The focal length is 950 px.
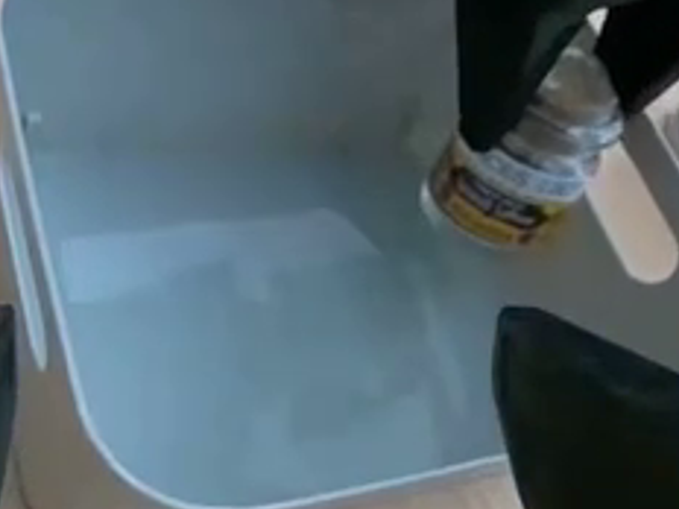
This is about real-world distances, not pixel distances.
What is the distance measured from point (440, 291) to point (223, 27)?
124 mm

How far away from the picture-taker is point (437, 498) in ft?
0.981

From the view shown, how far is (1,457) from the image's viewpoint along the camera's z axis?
0.095 meters

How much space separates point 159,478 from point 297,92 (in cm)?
13.0

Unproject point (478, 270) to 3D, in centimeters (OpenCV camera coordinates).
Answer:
(4.7, 0.5, 35.1)

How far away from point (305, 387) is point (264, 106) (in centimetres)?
9.1

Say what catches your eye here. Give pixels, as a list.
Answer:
- bin (106, 437)

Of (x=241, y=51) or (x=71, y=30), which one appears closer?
(x=71, y=30)

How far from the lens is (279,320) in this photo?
30.2 centimetres

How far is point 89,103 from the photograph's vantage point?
10.64 inches

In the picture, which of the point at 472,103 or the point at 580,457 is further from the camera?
the point at 472,103

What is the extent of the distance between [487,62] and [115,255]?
0.121m

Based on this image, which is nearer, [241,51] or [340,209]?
[241,51]

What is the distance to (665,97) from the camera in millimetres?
458

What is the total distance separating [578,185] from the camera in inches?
10.95

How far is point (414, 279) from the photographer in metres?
0.336

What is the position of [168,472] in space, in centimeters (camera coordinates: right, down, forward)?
(-4.8, 6.0, 26.1)

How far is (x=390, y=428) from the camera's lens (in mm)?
302
